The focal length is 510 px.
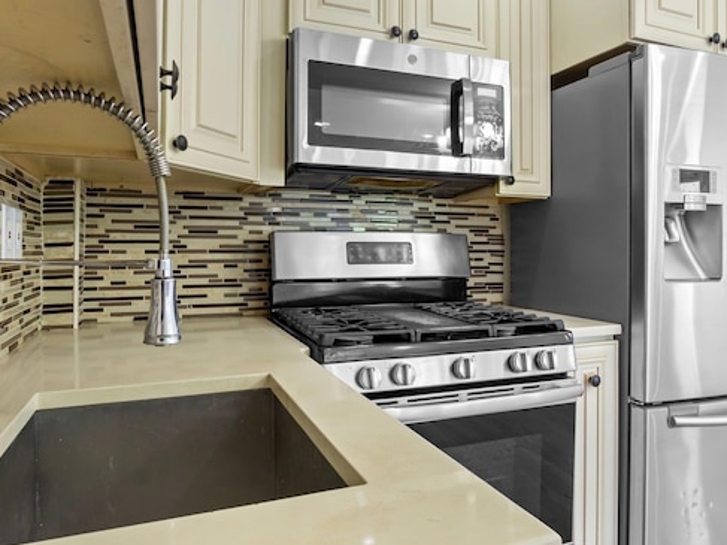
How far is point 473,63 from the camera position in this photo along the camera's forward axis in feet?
5.76

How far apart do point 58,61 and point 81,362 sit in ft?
2.28

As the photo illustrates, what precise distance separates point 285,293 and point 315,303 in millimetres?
114

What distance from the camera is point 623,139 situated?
1.65 meters

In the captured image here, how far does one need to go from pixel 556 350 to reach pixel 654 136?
2.44 feet

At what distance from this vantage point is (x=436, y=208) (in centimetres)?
213

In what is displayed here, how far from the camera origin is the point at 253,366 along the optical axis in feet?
3.40

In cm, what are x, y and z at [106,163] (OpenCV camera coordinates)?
(-65, -28, 130)

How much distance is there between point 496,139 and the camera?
1.80 meters

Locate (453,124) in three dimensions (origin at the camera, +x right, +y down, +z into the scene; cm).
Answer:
(31, -51, 174)

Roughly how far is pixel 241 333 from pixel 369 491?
39.7 inches

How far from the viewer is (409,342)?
4.45 ft

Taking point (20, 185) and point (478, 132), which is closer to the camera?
point (20, 185)

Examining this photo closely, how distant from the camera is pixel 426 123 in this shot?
1.71m

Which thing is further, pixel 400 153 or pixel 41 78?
pixel 400 153

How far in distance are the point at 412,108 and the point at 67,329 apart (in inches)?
50.4

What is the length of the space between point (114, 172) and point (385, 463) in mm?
1244

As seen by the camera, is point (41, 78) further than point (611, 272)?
No

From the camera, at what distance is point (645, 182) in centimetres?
158

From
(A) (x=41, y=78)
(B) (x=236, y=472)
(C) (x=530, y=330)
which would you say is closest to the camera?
(A) (x=41, y=78)

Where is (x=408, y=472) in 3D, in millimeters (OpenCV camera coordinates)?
(48, 213, 555)

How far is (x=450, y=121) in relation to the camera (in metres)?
1.74

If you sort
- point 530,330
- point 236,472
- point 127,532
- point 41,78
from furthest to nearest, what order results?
point 530,330, point 236,472, point 41,78, point 127,532
